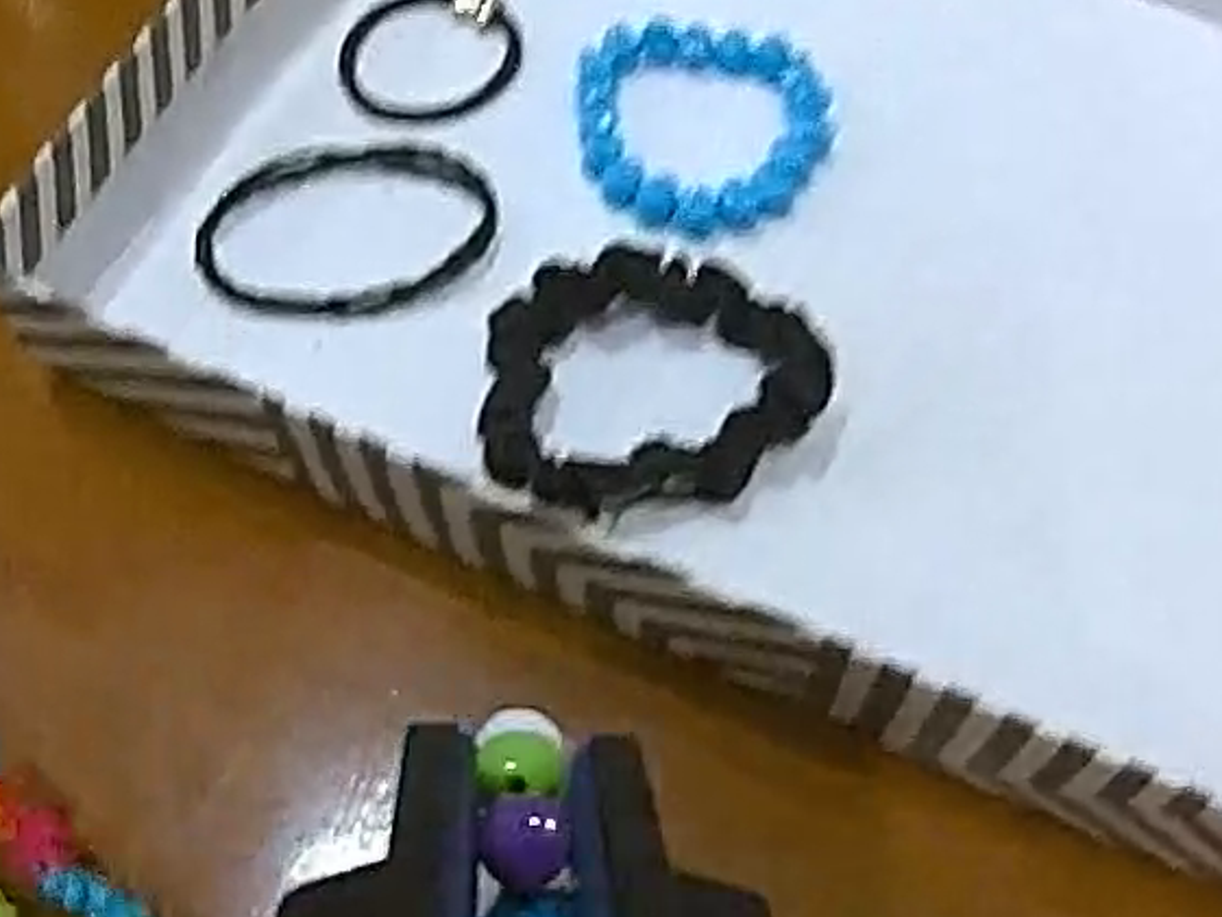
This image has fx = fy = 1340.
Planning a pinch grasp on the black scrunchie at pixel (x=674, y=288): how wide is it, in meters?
Looks like 0.065 m.
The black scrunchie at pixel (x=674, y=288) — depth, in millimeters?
Estimated at 263 mm.
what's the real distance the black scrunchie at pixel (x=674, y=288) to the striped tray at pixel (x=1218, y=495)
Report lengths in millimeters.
That's roughly 119 mm.
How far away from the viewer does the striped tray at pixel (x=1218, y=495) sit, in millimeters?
Maybe 239 mm.
